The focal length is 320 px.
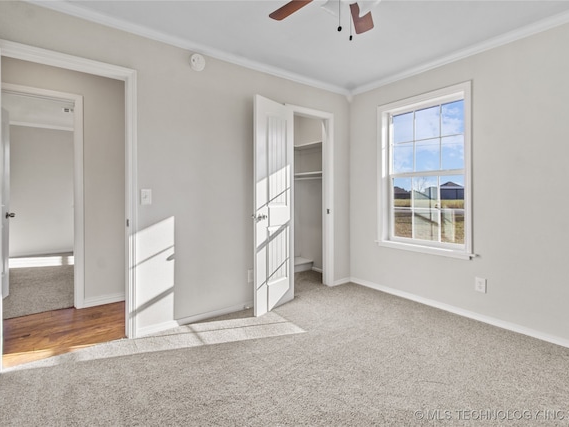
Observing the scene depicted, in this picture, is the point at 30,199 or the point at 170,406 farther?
the point at 30,199

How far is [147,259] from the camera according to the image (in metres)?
2.60

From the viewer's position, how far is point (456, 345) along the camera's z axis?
8.13ft

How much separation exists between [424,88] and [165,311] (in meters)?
3.37

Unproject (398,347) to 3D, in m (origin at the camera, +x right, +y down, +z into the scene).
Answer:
(0.86, 1.01, 2.43)

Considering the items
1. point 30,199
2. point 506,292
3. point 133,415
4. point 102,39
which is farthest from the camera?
point 30,199

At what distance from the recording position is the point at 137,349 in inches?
92.6

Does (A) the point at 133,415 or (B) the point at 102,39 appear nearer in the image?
(A) the point at 133,415

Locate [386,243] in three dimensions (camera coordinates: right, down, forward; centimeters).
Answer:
(120, 35, 379)

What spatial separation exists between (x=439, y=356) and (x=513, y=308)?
100 centimetres

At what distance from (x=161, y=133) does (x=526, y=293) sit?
10.9ft

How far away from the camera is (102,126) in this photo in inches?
134

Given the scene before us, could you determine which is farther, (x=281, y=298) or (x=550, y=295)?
(x=281, y=298)

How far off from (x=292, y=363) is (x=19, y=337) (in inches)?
88.0

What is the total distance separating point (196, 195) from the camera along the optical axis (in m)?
2.87

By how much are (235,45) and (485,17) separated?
202cm

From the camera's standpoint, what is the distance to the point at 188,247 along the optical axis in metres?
2.84

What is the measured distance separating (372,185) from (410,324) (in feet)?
5.53

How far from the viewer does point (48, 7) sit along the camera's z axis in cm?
216

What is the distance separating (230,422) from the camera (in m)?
1.61

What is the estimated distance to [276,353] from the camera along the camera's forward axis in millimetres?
2318

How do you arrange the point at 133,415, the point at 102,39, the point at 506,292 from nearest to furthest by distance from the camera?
the point at 133,415 < the point at 102,39 < the point at 506,292

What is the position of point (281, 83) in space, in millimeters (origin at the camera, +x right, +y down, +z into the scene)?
(-36, -1426, 3500)
